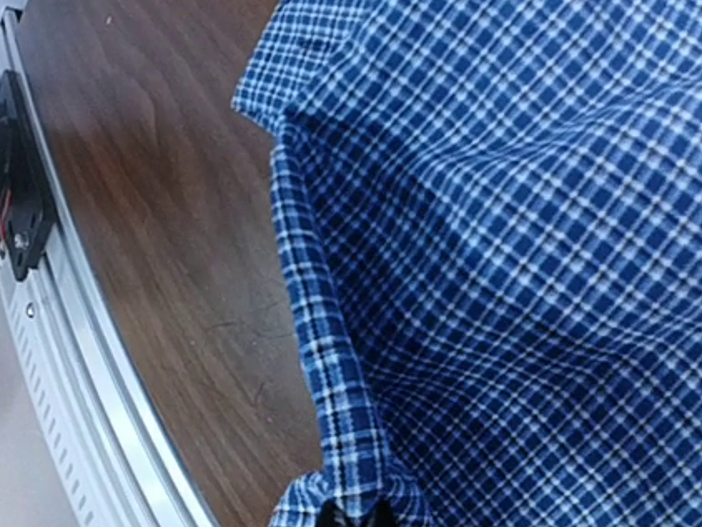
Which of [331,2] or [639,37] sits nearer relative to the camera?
[639,37]

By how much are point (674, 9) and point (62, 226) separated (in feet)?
1.084

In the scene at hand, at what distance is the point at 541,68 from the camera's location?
0.127 meters

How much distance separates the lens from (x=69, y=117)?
12.70 inches

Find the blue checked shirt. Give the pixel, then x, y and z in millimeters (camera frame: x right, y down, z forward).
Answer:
(604, 213), at (54, -10, 111)

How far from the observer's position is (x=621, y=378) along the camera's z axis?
12.1cm

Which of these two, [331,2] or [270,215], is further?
[270,215]

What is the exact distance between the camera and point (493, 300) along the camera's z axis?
13.1 cm

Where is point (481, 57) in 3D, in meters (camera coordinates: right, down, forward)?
(0.033, -0.051, 0.133)

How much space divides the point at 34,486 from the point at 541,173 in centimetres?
39.6

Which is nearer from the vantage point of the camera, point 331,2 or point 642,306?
point 642,306

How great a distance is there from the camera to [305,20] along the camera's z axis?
0.584 ft

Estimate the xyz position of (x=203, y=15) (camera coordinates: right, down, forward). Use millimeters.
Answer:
(-67, -111, 232)

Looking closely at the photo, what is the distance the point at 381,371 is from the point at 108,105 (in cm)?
22.7

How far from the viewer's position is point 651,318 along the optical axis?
111 millimetres

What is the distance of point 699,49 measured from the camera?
0.357 ft

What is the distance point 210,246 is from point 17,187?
0.224 m

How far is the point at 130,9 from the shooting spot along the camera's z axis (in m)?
0.279
